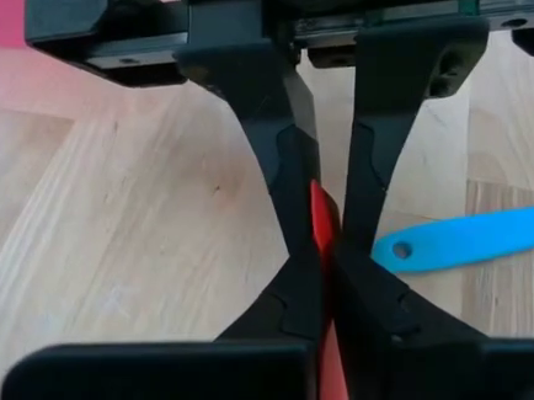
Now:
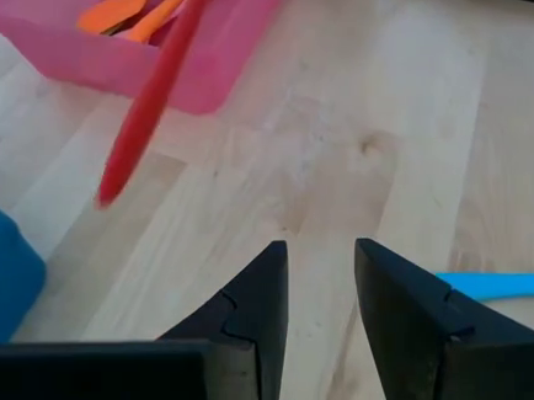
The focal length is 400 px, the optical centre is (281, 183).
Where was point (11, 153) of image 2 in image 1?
out of view
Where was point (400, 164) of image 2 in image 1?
hidden
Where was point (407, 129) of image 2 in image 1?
hidden
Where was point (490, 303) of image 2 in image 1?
out of view
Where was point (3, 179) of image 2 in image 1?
out of view
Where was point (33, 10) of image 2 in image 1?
out of view
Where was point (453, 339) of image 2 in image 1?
on the gripper
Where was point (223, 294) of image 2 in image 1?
on the gripper
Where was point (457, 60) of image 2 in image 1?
out of view
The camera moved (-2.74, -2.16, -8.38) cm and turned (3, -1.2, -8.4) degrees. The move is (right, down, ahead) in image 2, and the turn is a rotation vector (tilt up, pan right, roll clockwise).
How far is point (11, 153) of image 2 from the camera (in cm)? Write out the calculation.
Match in image 1: out of view, so can't triangulate
Estimated depth ≈ 29.6 cm
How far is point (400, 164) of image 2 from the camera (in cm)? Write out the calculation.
Match in image 1: hidden, so can't triangulate
Estimated depth ≈ 28.5 cm
